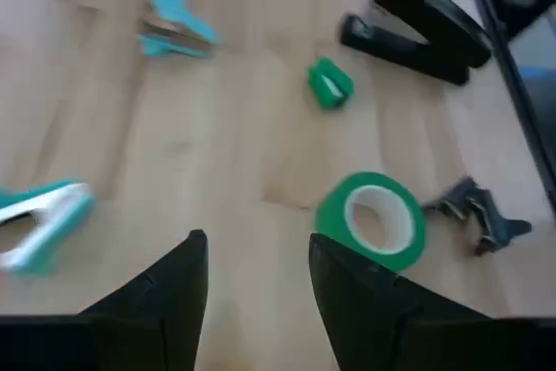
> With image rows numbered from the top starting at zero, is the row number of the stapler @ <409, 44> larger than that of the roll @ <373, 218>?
No
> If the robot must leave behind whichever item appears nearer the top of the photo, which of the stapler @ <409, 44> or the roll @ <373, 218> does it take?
The roll
